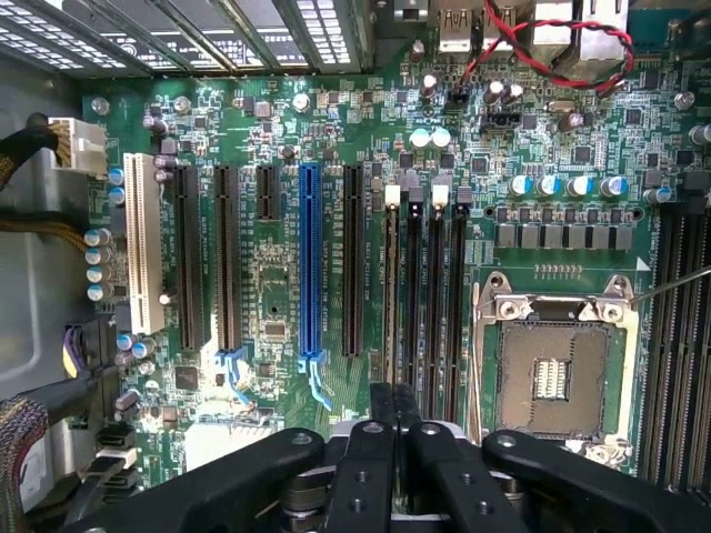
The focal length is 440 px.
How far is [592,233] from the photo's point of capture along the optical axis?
0.637ft

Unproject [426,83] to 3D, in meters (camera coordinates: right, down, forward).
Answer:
(0.031, -0.081, 0.187)

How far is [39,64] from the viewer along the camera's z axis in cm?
19.0

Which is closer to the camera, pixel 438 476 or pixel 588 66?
pixel 438 476

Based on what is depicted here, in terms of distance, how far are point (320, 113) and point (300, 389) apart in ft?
0.440

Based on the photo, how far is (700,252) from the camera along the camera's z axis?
0.194m

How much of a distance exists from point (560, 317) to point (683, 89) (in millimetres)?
113

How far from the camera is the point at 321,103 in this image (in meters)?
0.202

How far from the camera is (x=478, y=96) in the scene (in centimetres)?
19.6

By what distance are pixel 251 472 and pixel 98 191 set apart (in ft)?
0.603

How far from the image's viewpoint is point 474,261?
0.672 feet

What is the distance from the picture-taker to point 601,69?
174 mm

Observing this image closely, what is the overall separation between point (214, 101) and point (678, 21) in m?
0.204

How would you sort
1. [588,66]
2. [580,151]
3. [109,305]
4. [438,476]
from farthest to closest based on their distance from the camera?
[109,305] → [580,151] → [588,66] → [438,476]

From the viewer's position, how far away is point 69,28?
15.6 centimetres

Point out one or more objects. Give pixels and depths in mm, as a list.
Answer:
- motherboard (278, 278): 214 mm

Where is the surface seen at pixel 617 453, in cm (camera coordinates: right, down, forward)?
(12.6, 8.8, 20.8)
